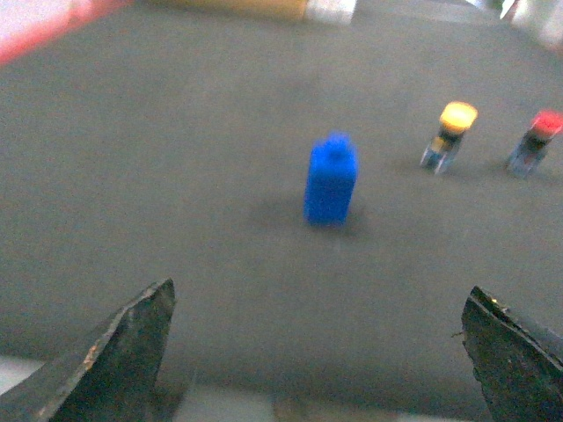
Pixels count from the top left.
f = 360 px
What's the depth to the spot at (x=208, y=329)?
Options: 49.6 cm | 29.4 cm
29.4 cm
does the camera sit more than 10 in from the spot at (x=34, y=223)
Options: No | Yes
Yes
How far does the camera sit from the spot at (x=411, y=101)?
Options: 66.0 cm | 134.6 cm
66.0 cm
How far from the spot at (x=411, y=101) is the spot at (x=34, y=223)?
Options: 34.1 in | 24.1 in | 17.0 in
24.1 in
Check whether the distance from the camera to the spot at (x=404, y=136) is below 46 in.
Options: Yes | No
Yes
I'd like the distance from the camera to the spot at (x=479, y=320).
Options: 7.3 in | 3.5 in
3.5 in
